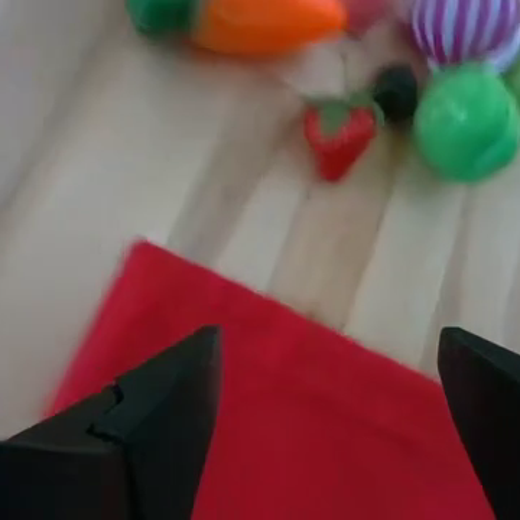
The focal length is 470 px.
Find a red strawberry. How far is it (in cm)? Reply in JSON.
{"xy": [341, 120], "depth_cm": 23.2}
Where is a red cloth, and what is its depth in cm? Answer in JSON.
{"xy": [335, 448], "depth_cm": 21.4}
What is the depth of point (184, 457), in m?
0.080
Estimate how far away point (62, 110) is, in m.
0.200
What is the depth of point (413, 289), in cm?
26.2
